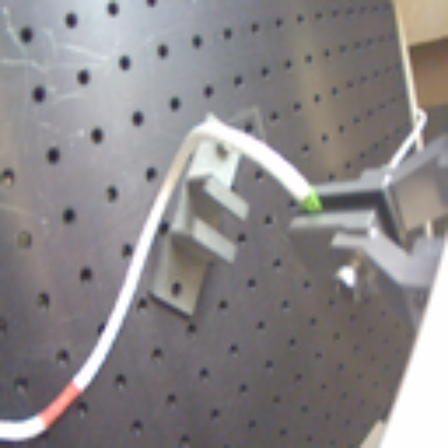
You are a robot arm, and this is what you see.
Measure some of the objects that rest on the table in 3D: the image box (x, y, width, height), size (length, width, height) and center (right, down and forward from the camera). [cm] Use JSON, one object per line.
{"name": "gray plastic bracket", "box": [150, 140, 98, 175], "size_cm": [8.0, 3.1, 2.9], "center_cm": [-1.0, 0.0, 20.8]}

